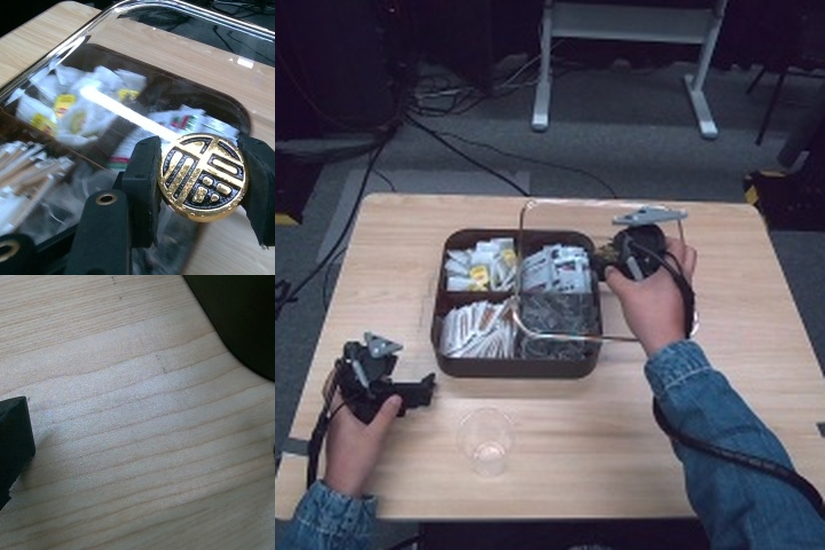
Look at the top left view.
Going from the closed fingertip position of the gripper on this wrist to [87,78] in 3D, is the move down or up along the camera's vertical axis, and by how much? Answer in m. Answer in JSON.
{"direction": "up", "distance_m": 0.076}

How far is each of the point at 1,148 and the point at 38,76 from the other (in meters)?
0.09

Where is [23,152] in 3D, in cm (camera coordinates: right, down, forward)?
(-11.2, 1.5, 26.9)

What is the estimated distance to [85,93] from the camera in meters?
0.28

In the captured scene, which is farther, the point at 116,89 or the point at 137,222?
the point at 116,89

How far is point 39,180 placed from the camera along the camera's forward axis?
22.7 cm

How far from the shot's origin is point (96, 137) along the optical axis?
9.95 inches

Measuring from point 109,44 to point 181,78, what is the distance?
0.20m

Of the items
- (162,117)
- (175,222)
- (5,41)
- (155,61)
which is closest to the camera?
(175,222)

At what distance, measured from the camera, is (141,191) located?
7.3 cm

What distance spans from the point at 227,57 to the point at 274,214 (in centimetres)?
35.3

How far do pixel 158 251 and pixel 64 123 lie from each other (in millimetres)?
154

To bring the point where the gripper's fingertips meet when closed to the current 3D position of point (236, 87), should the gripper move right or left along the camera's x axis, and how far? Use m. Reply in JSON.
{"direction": "right", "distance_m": 0.113}

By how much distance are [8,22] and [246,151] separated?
50.29 inches

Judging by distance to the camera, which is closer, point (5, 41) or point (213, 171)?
point (213, 171)

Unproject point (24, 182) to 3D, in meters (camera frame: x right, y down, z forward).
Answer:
(-0.094, 0.039, 0.229)

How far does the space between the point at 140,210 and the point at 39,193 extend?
0.17 meters

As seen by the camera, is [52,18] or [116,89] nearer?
[116,89]

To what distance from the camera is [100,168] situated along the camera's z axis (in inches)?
8.94

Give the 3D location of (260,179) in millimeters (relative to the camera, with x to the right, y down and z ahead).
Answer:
(39, 13, 74)

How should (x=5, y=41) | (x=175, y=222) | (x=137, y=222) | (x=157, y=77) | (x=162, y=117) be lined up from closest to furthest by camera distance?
(x=137, y=222) < (x=175, y=222) < (x=162, y=117) < (x=157, y=77) < (x=5, y=41)

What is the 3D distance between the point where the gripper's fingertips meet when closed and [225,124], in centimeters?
15.7

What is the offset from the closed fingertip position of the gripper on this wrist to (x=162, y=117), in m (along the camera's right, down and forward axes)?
(0.000, -0.028, 0.152)

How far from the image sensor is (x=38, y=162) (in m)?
0.25

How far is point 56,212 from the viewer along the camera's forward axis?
21.0 cm

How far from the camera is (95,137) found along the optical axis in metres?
0.25

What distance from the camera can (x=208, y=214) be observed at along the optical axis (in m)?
0.08
